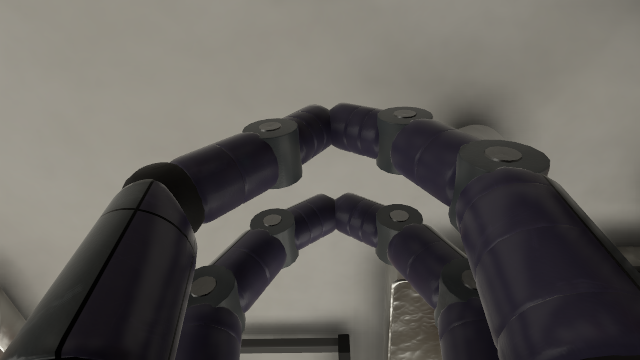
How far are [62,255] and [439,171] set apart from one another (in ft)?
1.636

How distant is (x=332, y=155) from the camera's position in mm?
344

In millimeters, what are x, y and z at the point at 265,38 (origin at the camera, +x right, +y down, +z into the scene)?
(-47, -122, 290)

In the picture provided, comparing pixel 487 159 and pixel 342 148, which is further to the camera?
pixel 342 148

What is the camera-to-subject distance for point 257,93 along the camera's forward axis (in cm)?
31.4

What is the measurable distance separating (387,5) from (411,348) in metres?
0.449

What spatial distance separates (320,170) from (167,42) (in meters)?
0.183

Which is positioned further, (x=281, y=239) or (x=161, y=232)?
(x=281, y=239)

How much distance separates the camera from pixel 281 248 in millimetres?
135

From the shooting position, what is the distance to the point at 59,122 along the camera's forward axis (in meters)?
0.335

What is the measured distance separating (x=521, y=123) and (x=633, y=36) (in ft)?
0.340

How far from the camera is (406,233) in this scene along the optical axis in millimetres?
131

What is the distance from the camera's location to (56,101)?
325 millimetres

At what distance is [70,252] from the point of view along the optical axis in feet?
1.386

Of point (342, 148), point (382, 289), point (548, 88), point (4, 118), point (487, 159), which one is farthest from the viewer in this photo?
point (382, 289)

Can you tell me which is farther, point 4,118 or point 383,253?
point 4,118

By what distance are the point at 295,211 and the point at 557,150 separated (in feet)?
1.018

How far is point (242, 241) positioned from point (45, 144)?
0.339 m

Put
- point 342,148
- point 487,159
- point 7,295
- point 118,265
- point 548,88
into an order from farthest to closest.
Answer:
point 7,295, point 548,88, point 342,148, point 487,159, point 118,265

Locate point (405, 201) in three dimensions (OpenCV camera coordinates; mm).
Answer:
(94, 24, 368)

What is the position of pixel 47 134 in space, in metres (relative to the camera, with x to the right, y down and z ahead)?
(-0.278, -0.046, 0.342)

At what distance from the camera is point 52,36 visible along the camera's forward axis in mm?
295

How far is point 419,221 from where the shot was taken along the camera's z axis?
0.448 feet
